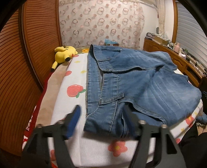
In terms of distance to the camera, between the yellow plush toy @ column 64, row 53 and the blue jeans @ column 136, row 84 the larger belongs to the yellow plush toy.
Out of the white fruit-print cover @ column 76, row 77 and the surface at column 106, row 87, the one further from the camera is the white fruit-print cover @ column 76, row 77.
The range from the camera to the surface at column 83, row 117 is 15.2 cm.
